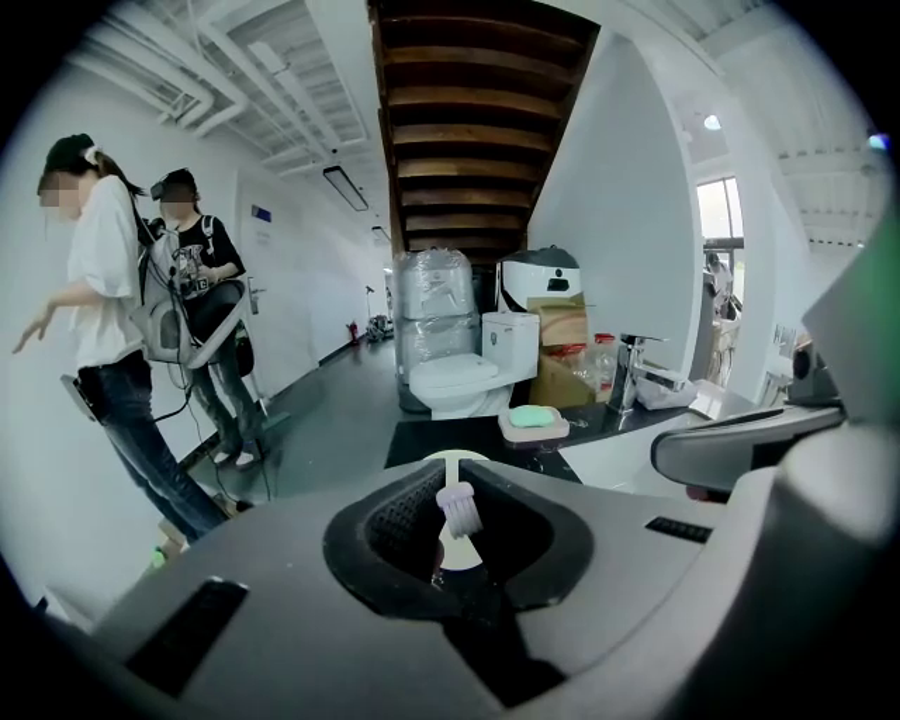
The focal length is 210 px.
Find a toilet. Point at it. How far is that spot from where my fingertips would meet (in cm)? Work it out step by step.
Where the fingertips would meet: at (464, 454), depth ≈ 11.0 cm
Toilet: at (460, 386), depth ≈ 98.6 cm
Forward = object depth − fingertip depth = 98.6 − 11.0 = 87.6 cm
Right of the fingertips ≈ 4.2 cm
Down from the fingertips ≈ 8.2 cm
Straight-line distance = √(forward² + right² + down²) = √(87.6² + 4.2² + 8.2²) = 88.1 cm
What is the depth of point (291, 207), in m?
1.782
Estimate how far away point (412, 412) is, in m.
1.511
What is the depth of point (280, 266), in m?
1.790
